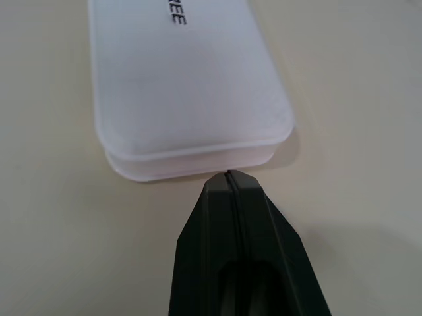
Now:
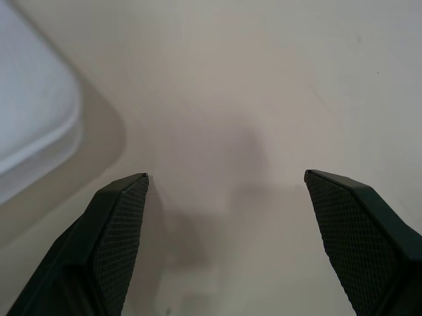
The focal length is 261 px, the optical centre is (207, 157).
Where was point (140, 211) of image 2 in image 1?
on the gripper
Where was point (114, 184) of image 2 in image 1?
on the gripper
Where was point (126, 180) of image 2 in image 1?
on the gripper
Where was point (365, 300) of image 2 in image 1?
on the gripper
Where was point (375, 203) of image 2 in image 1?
on the gripper
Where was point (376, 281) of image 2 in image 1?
on the gripper
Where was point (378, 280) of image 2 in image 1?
on the gripper
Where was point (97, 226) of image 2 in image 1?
on the gripper
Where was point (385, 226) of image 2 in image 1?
on the gripper
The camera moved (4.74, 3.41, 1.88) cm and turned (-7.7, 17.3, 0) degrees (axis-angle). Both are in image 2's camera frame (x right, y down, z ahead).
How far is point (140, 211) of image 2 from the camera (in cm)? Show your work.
Same point in image 1: it moves with the camera, so can't triangulate
Depth ≈ 8.8 cm
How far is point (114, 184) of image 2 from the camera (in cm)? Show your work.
Same point in image 1: it moves with the camera, so can't triangulate
Depth ≈ 8.2 cm
